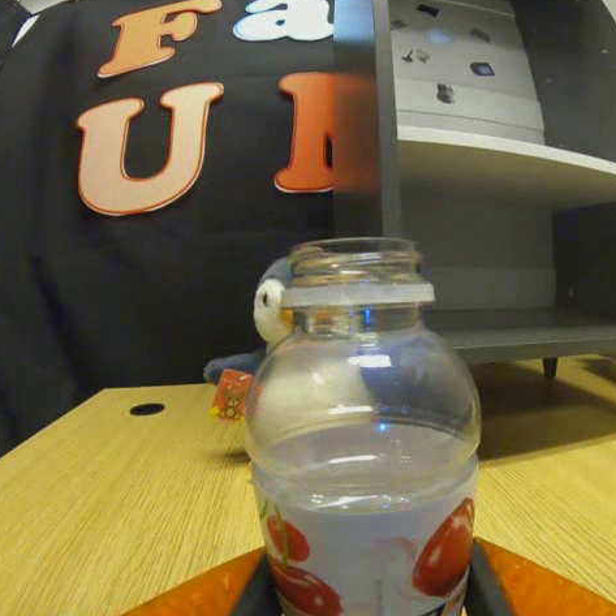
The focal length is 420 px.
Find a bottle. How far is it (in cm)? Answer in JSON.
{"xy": [361, 438], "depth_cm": 9.4}
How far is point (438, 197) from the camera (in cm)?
53.4
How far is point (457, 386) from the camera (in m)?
0.103
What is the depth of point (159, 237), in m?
0.667
